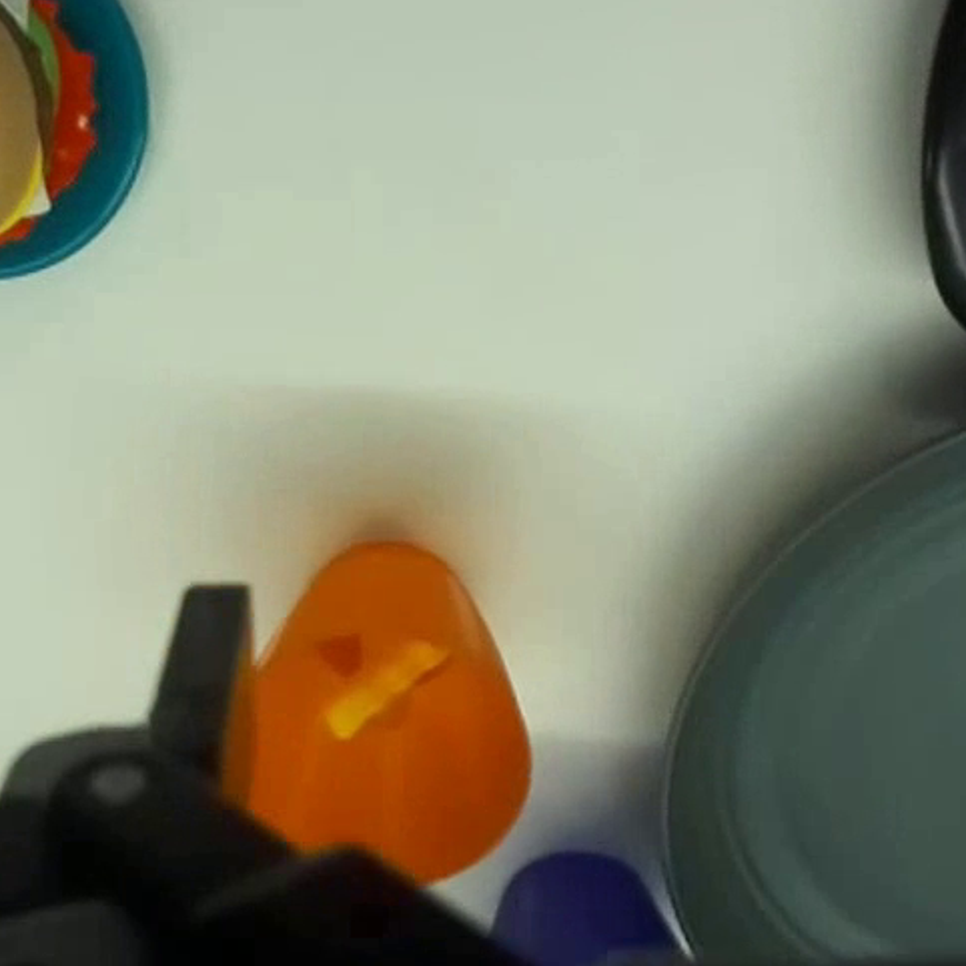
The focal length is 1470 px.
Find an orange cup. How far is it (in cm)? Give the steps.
Position in the image: (407, 784)
Edge pixels: (273, 638), (524, 804)
Apparent size = sqrt((524 - 273)**2 + (804 - 638)**2) = 301 px
Physical size ~ 7.8 cm
Depth = focal length * physical size / apparent size = 1470 * 7.8 / 301 = 38.1 cm
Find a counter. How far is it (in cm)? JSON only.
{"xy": [473, 219], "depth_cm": 39.8}
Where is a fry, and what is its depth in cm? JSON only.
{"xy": [385, 692], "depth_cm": 37.7}
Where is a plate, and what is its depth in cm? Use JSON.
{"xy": [900, 762], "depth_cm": 44.7}
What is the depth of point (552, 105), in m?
0.385
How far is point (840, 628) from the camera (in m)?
0.433
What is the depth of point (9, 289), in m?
0.413
